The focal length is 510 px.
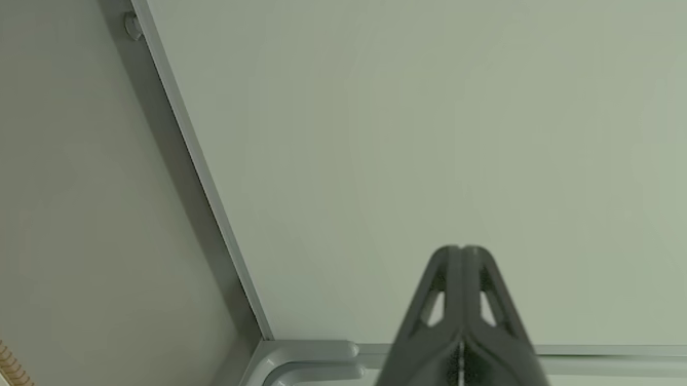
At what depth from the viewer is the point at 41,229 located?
620 millimetres

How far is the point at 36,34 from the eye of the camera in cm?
62.8

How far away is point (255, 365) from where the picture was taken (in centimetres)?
92.0

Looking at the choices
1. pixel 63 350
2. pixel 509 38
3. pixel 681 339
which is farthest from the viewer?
pixel 681 339

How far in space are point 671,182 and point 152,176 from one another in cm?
72.9

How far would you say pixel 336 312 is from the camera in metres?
0.886

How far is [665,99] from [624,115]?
5.0cm

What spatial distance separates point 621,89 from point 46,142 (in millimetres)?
664

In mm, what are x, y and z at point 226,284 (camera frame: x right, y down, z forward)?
(-210, 171, 979)

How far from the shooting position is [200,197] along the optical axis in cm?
90.9

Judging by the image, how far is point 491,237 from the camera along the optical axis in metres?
0.719

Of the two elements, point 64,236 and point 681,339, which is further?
point 681,339

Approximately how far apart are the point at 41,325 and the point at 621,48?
72.2cm

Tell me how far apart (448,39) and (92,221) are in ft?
1.615

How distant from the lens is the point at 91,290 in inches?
26.86

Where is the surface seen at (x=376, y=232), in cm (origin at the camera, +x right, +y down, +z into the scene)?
(5.2, 5.9, 77.1)

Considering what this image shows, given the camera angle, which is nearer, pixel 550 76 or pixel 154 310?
pixel 550 76

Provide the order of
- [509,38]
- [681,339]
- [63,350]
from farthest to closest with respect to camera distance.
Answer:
[681,339], [63,350], [509,38]

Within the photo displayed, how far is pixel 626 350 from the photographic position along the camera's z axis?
772mm

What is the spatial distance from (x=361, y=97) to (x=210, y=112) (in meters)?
0.212

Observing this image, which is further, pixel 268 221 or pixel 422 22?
pixel 268 221

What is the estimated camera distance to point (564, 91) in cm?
58.2

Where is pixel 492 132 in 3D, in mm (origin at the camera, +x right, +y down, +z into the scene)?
(194, -80, 638)
